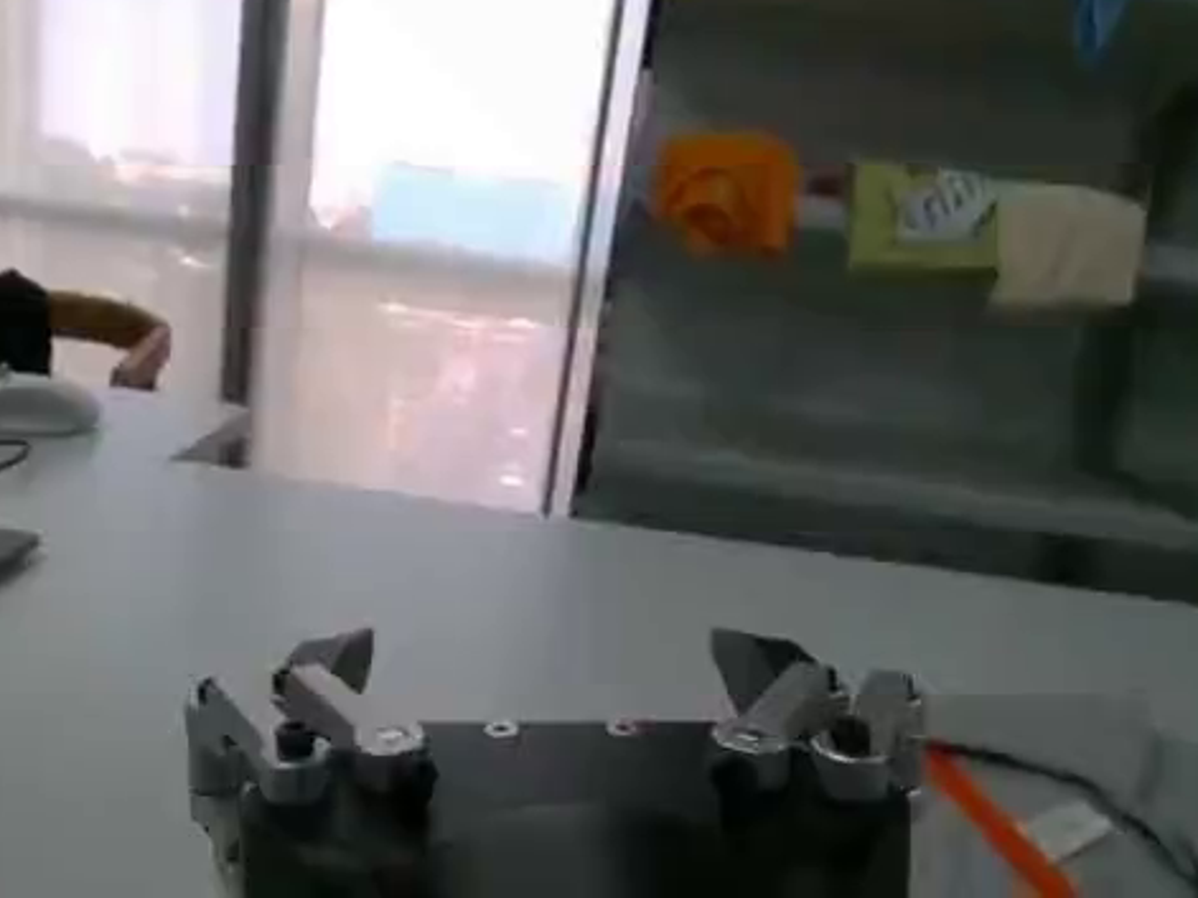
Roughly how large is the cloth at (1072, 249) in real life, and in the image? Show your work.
True span ≈ 18.9 cm
Endpoints: (1001, 244), (1141, 254)
Apparent span = sqrt((1141 - 1001)^2 + (254 - 244)^2) = 140 px
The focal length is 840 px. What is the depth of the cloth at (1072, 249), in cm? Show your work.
Depth = focal length * true span / apparent span = 840 * 18.9 / 140 = 113.4 cm
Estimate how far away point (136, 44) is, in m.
1.71
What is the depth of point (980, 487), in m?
1.20
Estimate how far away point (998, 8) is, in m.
1.18
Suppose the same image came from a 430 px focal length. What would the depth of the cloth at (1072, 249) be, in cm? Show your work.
Depth = focal length * true span / apparent span = 430 * 18.9 / 140 = 58.0 cm
